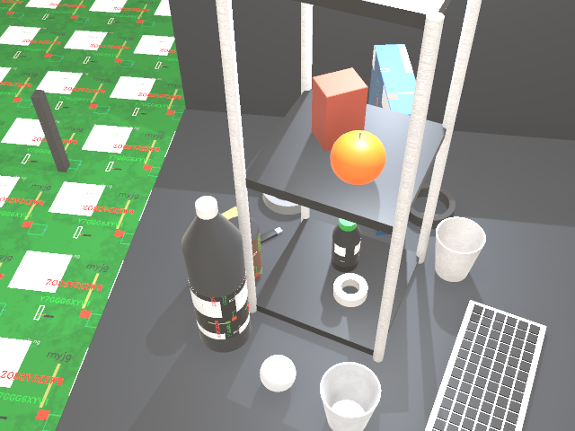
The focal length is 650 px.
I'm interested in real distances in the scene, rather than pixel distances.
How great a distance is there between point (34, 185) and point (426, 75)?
6.700ft

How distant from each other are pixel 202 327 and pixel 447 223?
0.464 metres

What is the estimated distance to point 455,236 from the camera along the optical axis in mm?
1181

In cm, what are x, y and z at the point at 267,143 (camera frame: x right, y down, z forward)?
(-3.0, -10.6, 95.7)

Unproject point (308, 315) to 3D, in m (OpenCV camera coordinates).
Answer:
(0.036, 0.170, 1.112)

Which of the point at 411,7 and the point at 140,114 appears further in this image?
the point at 140,114

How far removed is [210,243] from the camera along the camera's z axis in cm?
90.4

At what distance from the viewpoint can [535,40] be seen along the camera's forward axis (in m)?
1.316

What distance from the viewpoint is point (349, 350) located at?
1085 millimetres

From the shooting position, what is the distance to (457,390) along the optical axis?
1.018 meters

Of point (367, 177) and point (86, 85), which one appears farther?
point (86, 85)

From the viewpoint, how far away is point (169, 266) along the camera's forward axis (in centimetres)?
121.1

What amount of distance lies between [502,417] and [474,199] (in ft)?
1.555

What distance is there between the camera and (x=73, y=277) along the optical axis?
6.914 feet

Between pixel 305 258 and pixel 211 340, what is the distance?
0.790ft

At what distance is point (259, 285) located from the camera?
3.862 feet

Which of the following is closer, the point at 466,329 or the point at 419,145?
the point at 419,145

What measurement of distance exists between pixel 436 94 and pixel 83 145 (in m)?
1.575

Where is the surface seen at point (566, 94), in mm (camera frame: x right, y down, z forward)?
(595, -258, 1397)

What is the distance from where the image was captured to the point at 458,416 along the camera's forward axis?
3.235ft

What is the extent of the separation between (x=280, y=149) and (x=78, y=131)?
1.865 metres

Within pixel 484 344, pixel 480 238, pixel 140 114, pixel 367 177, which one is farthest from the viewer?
pixel 140 114

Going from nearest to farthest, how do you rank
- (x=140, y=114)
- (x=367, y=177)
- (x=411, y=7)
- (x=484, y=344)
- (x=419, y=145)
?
1. (x=411, y=7)
2. (x=419, y=145)
3. (x=367, y=177)
4. (x=484, y=344)
5. (x=140, y=114)
